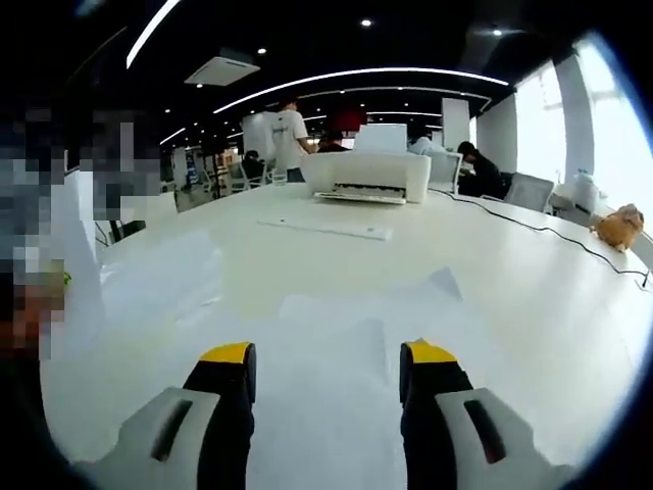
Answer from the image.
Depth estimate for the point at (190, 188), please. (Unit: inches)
171.0 in

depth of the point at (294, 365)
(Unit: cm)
14.2 cm

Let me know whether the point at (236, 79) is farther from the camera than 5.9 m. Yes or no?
No

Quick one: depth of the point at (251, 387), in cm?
7.6 cm

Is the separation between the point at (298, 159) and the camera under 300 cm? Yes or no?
Yes

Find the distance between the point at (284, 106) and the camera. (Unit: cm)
200.6 cm

